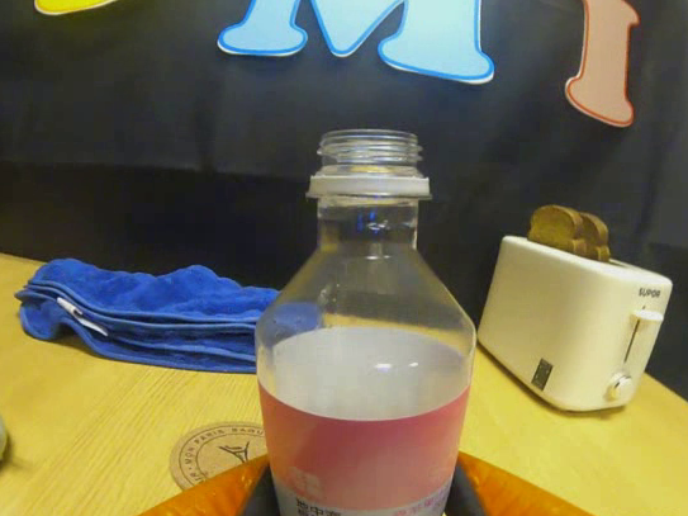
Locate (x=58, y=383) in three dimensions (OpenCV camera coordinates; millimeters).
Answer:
(-235, 110, 257)

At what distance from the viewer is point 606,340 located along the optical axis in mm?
305

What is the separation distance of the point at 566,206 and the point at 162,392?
0.551 metres

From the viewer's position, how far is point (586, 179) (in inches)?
19.92

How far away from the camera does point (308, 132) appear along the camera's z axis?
1.589ft

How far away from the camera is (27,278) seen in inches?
18.83

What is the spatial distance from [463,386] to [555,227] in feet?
1.246

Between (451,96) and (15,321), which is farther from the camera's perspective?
(451,96)

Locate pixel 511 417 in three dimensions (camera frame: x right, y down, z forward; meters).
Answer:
(0.148, 0.158, 0.313)

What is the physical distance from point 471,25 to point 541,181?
27.1 centimetres

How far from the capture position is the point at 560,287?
0.350m

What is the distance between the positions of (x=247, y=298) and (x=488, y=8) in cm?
55.9

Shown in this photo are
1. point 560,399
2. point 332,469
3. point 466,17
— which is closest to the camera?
point 332,469

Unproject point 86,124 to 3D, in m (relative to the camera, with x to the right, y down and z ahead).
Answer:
(-0.375, -0.227, 0.480)

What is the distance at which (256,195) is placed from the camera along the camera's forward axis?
0.499 metres

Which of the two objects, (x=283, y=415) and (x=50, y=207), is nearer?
(x=283, y=415)

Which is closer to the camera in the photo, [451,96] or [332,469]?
[332,469]

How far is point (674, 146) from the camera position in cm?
49.3

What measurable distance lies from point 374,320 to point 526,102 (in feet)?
1.752

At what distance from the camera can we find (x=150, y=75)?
0.467 m

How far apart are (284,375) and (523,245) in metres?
0.408

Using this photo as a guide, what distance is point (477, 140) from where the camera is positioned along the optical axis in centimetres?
49.1

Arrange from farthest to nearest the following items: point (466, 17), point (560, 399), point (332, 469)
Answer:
1. point (466, 17)
2. point (560, 399)
3. point (332, 469)
